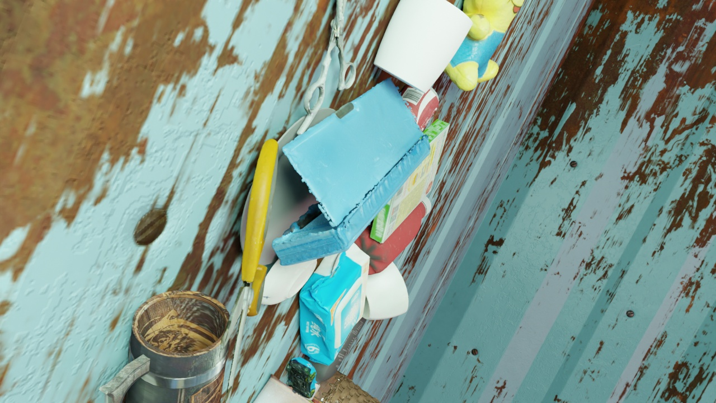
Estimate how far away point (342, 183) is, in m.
0.50
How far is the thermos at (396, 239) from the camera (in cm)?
86.9
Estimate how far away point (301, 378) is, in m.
0.82
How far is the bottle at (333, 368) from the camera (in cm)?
91.5
